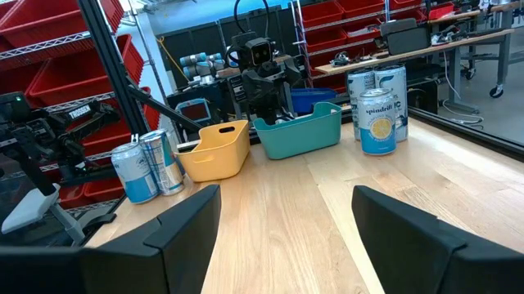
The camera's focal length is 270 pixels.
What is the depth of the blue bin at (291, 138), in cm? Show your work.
Actual span ≈ 18.5 cm
Edges: (261, 140), (340, 120)
Span in the image = √((340 − 261)² + (140 − 120)²) = 81 px
Distance = focal length × actual span / span in the image = 270 × 18.5 / 81 = 61.7 cm
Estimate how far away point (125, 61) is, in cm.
152.6
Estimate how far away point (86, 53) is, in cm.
165.3
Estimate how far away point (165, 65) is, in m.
3.987
